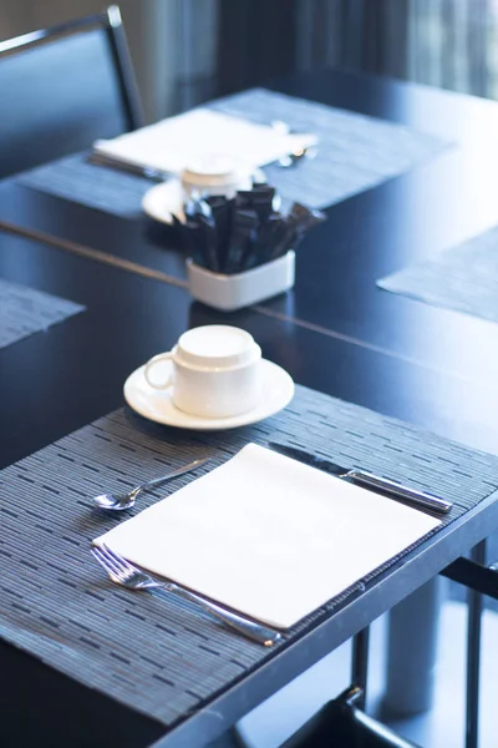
Based on the photo, the length of the placemat on background table @ [308, 182] is estimated at 52 cm.
Edge to edge, the white coffee cup @ [209, 372] spans 8 cm.
Measured end to end, the white paper napkin @ [269, 536] is approximately 28 cm.
